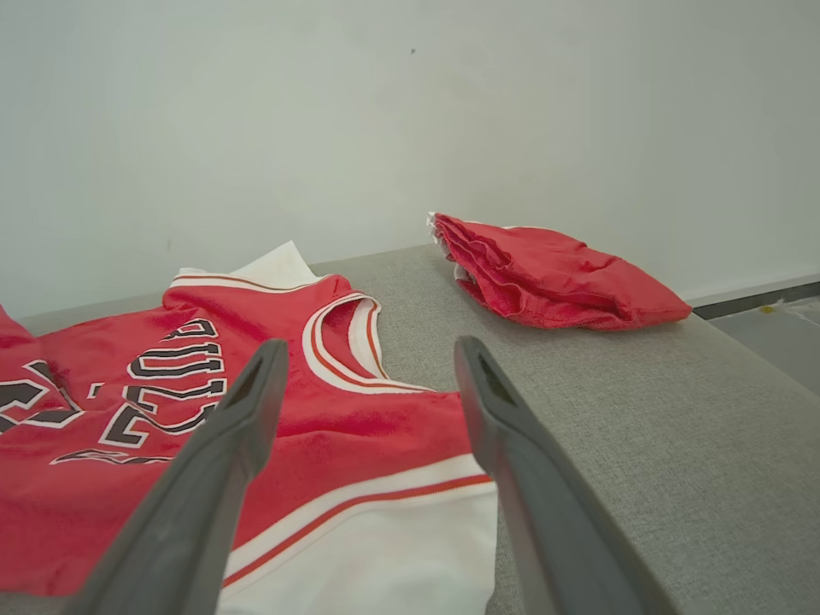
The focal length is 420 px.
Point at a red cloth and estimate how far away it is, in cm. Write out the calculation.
Location: (553, 284)
Edges: (457, 265), (679, 298)
Size in pixels = √((679 - 457)² + (298 - 265)²) = 224 px
Actual size ≈ 16.6 cm
Depth = focal length · actual size / size in pixels = 420 · 16.6 / 224 = 31.1 cm
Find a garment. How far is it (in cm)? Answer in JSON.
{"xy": [3, 455], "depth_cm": 19.7}
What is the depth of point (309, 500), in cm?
19.4
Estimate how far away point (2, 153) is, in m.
0.501
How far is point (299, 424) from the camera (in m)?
0.207
